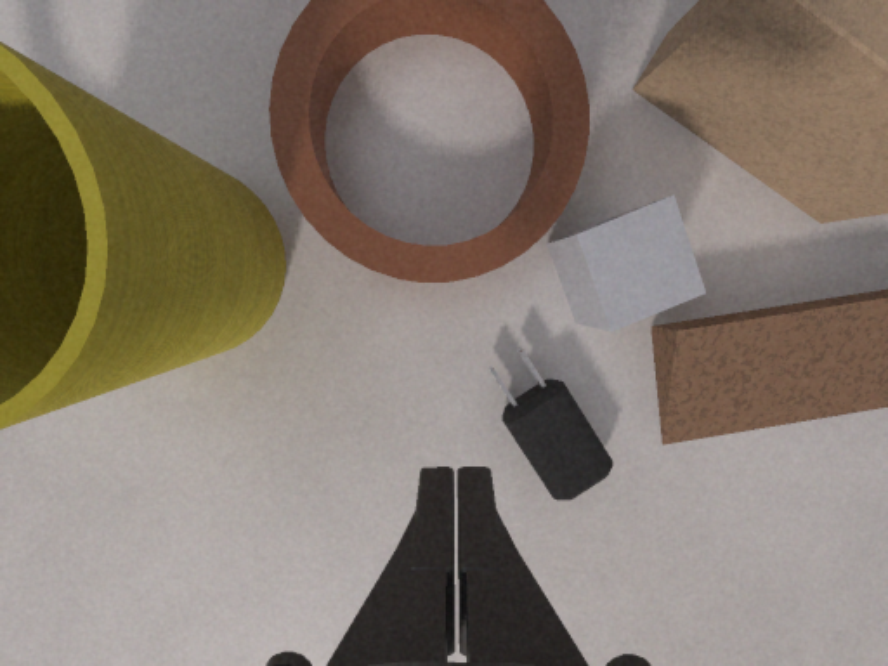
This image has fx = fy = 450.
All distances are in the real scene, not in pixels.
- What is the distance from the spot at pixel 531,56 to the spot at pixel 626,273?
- ~7 centimeters.
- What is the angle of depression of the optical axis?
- ~83°.
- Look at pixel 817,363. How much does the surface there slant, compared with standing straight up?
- ~69°.
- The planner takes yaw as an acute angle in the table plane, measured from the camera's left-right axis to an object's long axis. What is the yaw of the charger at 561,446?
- ~57°.
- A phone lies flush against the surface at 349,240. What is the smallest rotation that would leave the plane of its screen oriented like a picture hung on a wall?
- ~90°.
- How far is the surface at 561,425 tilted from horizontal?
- ~0°.
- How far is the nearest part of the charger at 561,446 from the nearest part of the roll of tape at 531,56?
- ~3 centimeters.
